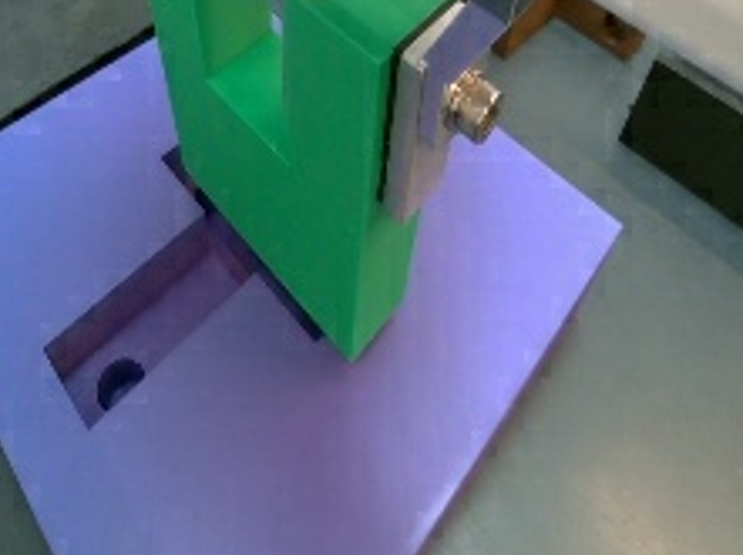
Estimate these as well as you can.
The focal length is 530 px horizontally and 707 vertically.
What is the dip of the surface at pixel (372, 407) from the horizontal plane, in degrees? ~0 deg.
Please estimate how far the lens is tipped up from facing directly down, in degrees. ~37 deg.
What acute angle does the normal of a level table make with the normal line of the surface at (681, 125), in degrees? ~89 deg.
